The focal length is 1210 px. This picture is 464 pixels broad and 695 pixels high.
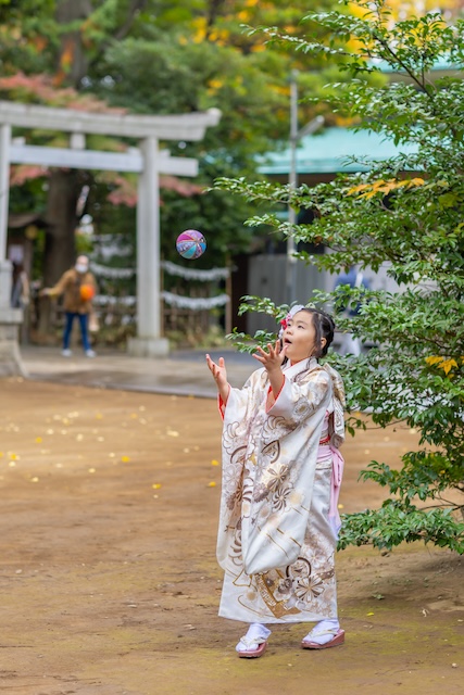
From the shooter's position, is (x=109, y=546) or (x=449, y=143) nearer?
(x=449, y=143)

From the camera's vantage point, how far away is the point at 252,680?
4.84 meters

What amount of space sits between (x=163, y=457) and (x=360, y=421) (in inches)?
203

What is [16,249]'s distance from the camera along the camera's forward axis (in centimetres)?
2744

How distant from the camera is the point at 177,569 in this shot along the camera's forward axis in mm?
6945

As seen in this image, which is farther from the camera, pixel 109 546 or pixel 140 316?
pixel 140 316

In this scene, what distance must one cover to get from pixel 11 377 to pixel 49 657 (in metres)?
14.6

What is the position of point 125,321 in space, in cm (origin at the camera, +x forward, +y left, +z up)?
(2705, 238, 57)

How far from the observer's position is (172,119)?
23547mm

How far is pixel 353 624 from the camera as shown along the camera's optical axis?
5.72m

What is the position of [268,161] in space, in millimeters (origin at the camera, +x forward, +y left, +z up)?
(27688, -846, 4269)

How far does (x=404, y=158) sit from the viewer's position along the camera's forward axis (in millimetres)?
6359

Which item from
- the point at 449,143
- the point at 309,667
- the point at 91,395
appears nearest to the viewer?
the point at 309,667

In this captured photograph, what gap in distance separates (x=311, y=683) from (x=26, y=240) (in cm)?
2360

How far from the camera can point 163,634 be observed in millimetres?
5586

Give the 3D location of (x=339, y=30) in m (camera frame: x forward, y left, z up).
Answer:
(6.29, -0.56, 1.65)

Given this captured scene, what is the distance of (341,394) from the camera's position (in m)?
5.43

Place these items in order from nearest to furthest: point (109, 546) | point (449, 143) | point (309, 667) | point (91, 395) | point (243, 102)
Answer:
1. point (309, 667)
2. point (449, 143)
3. point (109, 546)
4. point (91, 395)
5. point (243, 102)

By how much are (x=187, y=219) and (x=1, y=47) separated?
6.04m

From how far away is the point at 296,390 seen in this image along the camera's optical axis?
5.18 metres

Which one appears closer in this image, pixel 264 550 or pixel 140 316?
pixel 264 550

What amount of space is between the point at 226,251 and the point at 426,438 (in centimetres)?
2139

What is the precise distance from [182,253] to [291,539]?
4.49 feet
